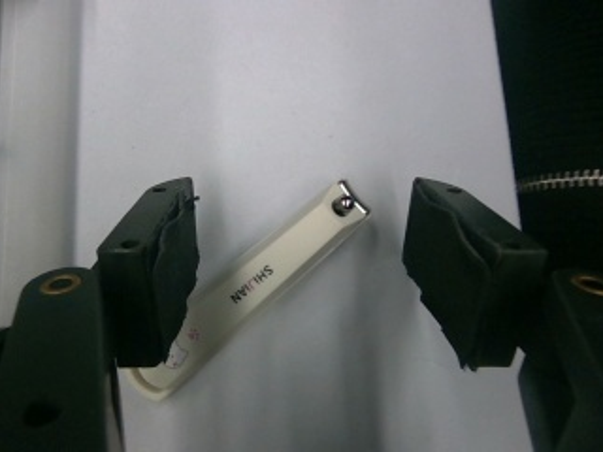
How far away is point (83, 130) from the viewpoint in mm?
108

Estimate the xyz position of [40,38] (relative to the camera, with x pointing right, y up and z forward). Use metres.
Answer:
(-0.073, 0.053, 0.110)

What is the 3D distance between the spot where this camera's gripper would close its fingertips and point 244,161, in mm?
19

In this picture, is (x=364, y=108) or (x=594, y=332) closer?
(x=594, y=332)

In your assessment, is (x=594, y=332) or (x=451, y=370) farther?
(x=451, y=370)

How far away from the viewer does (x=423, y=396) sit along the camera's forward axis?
0.355 feet

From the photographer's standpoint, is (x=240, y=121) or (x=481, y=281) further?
(x=240, y=121)

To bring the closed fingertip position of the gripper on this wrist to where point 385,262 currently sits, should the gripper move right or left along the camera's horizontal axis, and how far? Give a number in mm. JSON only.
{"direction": "right", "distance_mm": 25}

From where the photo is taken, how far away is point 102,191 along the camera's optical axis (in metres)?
0.106

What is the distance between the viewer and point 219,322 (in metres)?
0.093

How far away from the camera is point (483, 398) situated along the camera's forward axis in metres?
0.110

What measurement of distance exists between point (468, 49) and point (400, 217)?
0.056 meters

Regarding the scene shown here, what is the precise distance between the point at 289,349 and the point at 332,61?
0.268 ft

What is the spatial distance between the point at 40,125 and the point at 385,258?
101mm

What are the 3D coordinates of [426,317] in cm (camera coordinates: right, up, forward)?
(3.3, -2.4, 11.1)

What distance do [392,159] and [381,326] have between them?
4.6 centimetres

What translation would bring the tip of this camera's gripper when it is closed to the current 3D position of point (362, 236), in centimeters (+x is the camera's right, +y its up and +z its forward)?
(1.9, -0.7, 0.5)

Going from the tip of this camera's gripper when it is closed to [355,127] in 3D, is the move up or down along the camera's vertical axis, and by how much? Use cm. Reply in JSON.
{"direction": "up", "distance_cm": 2.3}

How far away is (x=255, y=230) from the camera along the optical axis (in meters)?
0.109

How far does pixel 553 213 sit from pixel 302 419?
8.9 centimetres

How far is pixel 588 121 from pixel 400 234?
6.4 centimetres

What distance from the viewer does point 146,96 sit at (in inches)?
4.37

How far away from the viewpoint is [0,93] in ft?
0.349

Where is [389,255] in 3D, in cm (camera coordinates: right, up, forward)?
(2.4, -0.8, 11.3)

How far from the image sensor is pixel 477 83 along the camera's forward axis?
0.123 meters
